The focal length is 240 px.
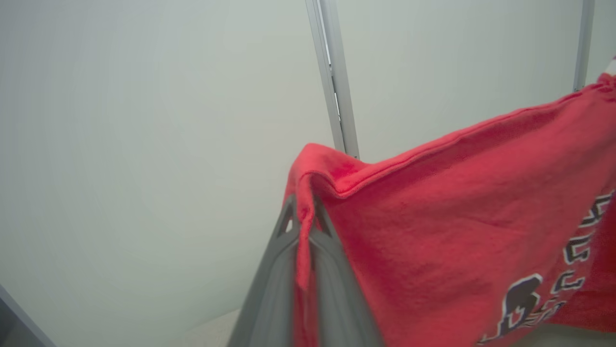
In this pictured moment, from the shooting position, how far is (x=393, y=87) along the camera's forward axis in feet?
2.227

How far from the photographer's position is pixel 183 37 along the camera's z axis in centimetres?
48.4

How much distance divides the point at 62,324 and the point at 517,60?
60.78 inches

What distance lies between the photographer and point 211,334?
1.379 feet

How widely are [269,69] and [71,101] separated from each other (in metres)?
0.421

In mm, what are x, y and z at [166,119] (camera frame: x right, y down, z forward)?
(-326, -151, 530)

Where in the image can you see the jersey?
(457, 217)

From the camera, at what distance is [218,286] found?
70.1 cm

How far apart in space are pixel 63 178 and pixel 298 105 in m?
0.565

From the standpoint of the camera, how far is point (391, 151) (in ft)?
2.414

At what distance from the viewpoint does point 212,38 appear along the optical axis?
1.654 ft

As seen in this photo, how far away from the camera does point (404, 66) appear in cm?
66.7

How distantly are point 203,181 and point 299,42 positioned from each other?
417 millimetres

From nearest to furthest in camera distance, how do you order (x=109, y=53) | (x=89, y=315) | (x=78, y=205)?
(x=109, y=53) < (x=78, y=205) < (x=89, y=315)

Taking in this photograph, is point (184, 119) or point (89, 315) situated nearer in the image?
point (184, 119)

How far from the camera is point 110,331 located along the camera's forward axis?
2.092ft

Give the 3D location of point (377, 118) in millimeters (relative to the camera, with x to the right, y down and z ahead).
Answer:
(202, -200, 696)

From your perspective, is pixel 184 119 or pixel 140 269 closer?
pixel 184 119
